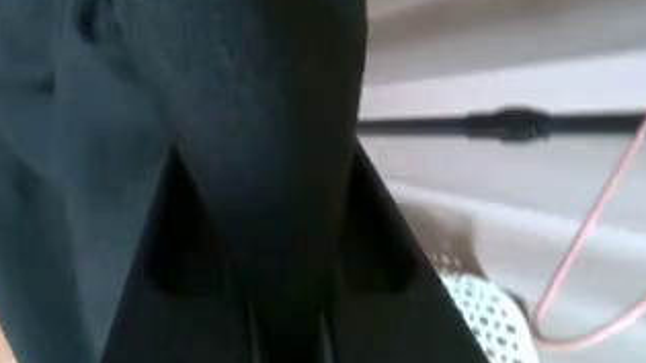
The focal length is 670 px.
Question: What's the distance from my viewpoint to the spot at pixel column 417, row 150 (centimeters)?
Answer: Approx. 127.7 centimeters

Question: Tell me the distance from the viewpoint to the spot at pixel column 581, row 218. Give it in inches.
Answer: Approx. 37.3 inches

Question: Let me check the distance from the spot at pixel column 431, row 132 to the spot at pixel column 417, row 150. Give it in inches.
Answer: Approx. 20.7 inches

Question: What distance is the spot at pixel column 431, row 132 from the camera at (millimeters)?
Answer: Approx. 753 millimeters

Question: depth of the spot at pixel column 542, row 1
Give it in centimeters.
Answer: Approx. 85.2 centimeters

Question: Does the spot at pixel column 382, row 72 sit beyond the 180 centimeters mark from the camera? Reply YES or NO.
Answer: NO

